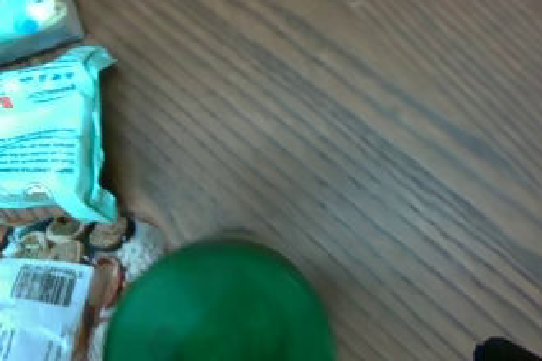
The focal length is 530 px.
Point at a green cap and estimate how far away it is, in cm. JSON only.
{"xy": [220, 351], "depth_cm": 14.7}
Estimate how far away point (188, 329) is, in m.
0.15
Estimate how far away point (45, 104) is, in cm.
20.9
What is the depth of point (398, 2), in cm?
23.6
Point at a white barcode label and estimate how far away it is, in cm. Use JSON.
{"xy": [23, 329], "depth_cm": 20.1}
